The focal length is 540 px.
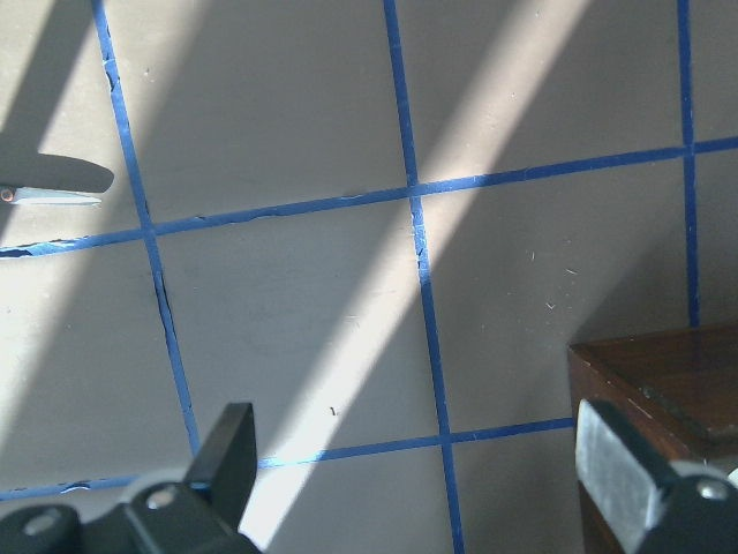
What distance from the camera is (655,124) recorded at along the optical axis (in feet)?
1.50

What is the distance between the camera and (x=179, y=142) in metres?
0.46

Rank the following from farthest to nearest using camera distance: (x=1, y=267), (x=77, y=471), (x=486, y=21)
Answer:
1. (x=77, y=471)
2. (x=1, y=267)
3. (x=486, y=21)

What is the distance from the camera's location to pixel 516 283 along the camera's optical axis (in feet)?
1.58

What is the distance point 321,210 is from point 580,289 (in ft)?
0.79

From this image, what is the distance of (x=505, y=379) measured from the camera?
498mm

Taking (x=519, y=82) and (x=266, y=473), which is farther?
(x=266, y=473)

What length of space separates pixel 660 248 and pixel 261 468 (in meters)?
0.42

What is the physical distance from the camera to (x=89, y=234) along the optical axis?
475mm

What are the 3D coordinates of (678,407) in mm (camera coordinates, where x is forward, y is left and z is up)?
(339, -189, -83)

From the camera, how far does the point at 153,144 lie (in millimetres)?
461

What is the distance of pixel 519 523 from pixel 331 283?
300mm

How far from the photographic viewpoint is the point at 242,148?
18.16 inches

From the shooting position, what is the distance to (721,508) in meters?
0.09

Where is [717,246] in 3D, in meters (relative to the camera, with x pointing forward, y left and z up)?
(0.475, -0.299, 0.026)

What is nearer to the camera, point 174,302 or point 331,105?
point 331,105

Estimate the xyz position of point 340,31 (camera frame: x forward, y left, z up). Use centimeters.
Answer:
(44.4, 3.1, 20.1)

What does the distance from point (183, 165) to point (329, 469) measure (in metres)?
0.31

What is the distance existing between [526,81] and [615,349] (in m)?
0.24

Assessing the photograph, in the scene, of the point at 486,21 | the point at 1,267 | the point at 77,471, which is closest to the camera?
the point at 486,21

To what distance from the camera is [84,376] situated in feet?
1.64

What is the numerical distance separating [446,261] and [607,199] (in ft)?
0.49
